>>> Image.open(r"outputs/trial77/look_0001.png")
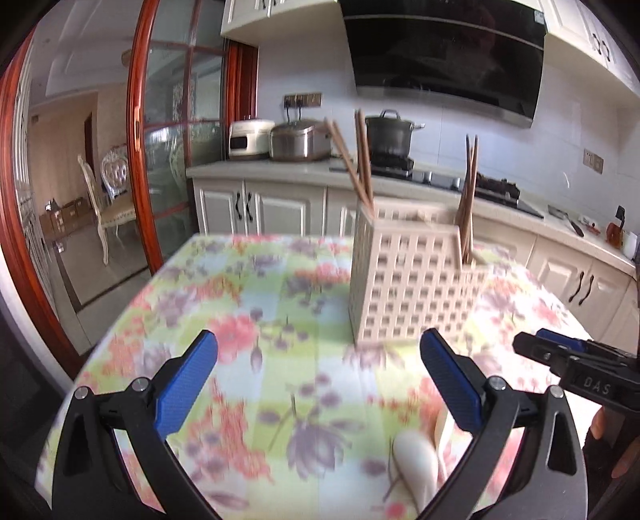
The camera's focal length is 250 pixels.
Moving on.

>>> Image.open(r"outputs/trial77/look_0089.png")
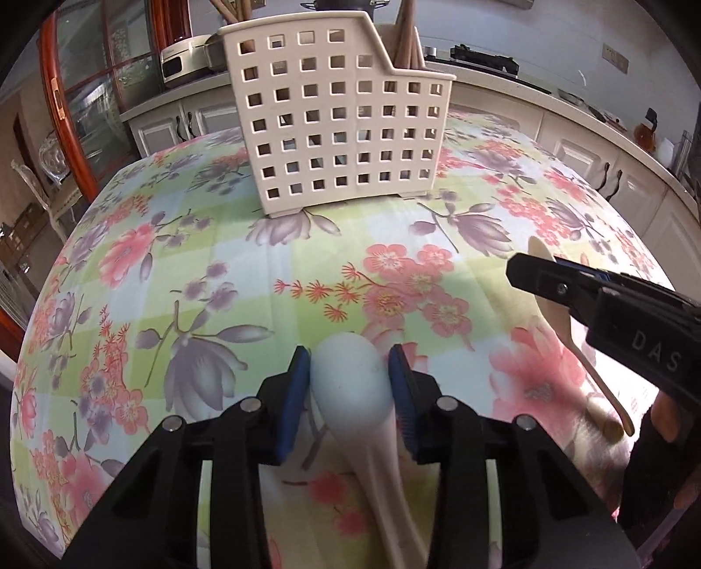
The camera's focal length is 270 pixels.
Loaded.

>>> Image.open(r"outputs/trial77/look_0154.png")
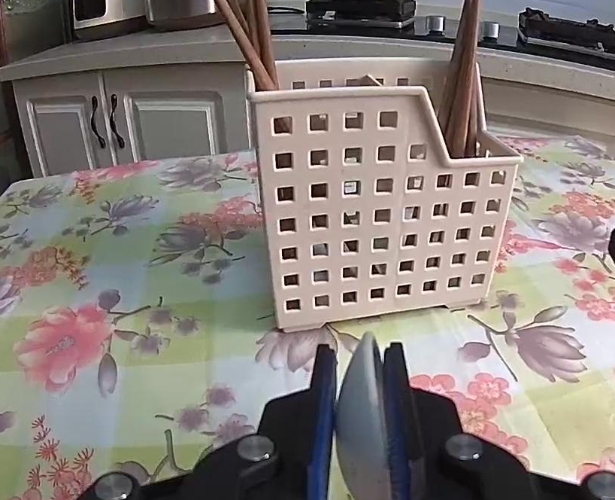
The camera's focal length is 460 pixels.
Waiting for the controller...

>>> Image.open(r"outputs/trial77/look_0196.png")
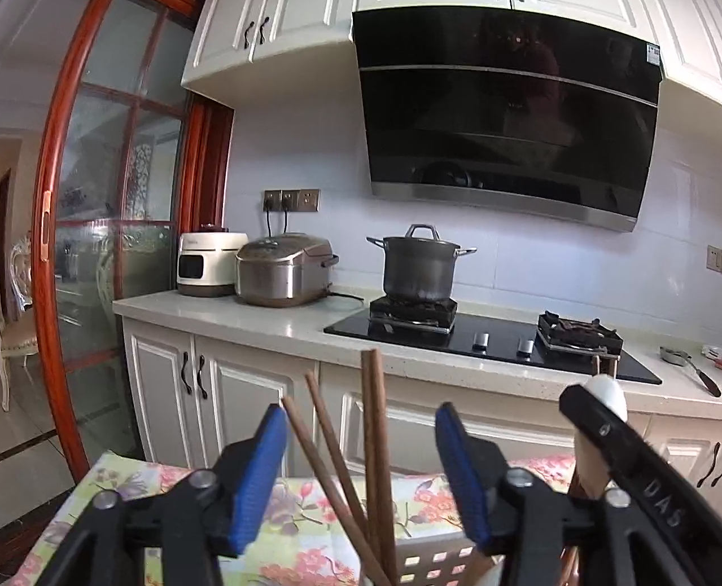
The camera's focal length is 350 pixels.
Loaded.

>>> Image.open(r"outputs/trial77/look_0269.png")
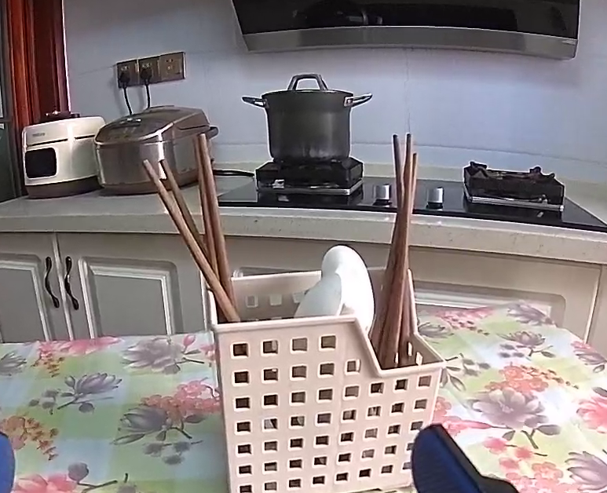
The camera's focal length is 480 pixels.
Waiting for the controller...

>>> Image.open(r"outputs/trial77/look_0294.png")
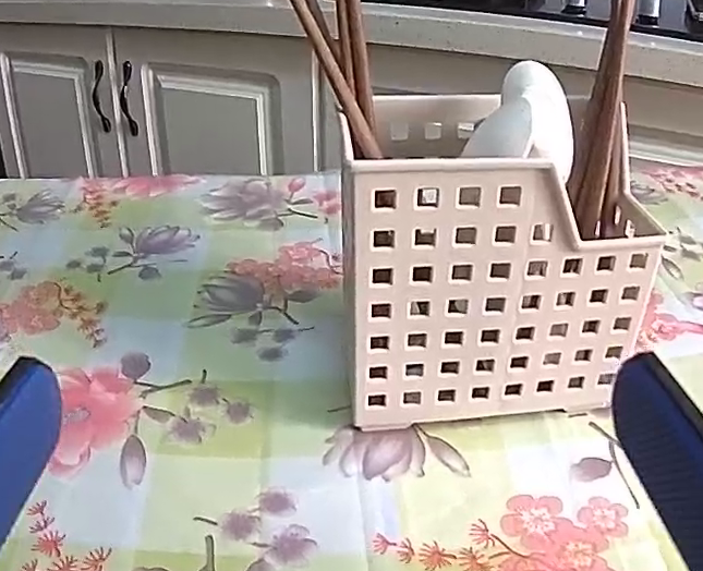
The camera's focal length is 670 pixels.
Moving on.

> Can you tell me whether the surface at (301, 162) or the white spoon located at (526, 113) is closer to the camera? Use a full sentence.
Looking at the surface at (301, 162) and the white spoon located at (526, 113), what sits nearer the lens is the white spoon located at (526, 113).
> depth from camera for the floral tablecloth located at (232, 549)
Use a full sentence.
The floral tablecloth located at (232, 549) sits 27.7 centimeters from the camera.
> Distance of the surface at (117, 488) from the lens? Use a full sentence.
From the viewpoint of this photo, the surface at (117, 488) is 30.0 centimeters away.
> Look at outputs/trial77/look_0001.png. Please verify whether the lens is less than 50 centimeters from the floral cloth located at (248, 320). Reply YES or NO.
YES
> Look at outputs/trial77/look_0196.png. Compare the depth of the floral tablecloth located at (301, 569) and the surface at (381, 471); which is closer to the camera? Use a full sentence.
Measured from the camera, the closer of the floral tablecloth located at (301, 569) and the surface at (381, 471) is the surface at (381, 471).
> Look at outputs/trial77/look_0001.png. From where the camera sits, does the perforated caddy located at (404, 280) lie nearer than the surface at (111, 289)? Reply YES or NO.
YES
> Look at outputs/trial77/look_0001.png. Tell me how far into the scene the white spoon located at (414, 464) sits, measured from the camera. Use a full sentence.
The z-distance from the camera to the white spoon located at (414, 464) is 13.4 centimeters.
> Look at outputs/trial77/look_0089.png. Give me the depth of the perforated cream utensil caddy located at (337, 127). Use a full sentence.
The camera sees the perforated cream utensil caddy located at (337, 127) at a depth of 15.5 centimeters.
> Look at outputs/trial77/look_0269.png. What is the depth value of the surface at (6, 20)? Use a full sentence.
The distance from the camera to the surface at (6, 20) is 135.4 centimeters.
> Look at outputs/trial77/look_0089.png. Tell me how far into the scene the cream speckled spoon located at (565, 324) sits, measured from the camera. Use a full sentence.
The depth of the cream speckled spoon located at (565, 324) is 10.7 centimeters.
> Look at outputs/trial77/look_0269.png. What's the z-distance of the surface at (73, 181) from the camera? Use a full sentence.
The estimated depth of the surface at (73, 181) from the camera is 123.3 centimeters.
